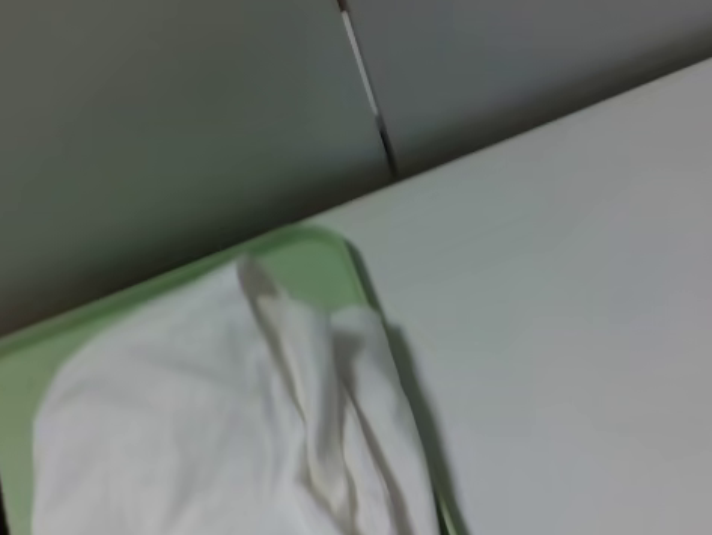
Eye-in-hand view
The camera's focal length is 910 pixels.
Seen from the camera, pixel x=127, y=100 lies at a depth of 47 cm.
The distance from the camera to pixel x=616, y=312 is 47 cm.
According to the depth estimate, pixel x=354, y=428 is 45 cm from the camera.
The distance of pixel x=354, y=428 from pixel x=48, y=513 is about 17 cm.
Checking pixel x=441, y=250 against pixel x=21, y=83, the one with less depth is pixel x=21, y=83.
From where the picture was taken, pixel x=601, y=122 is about 56 cm away.
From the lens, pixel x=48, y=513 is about 48 cm away.
